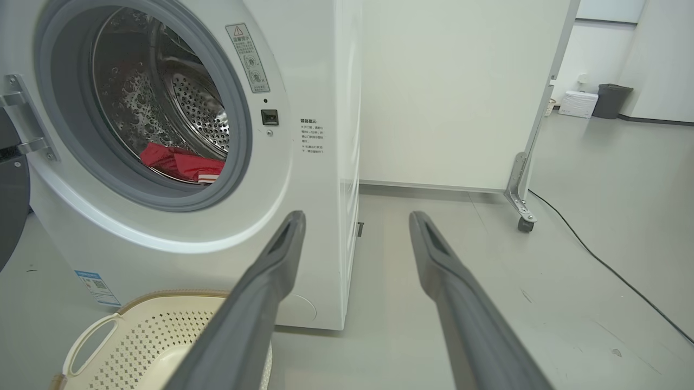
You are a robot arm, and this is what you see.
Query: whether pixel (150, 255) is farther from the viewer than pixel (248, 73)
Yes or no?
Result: yes
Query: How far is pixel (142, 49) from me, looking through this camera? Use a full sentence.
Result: The depth of pixel (142, 49) is 24.1 inches.
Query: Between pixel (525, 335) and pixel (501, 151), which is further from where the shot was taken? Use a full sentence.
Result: Of pixel (501, 151) and pixel (525, 335), the one sitting further away is pixel (501, 151).
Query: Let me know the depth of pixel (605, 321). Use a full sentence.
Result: The distance between the lens and pixel (605, 321) is 22.8 inches.
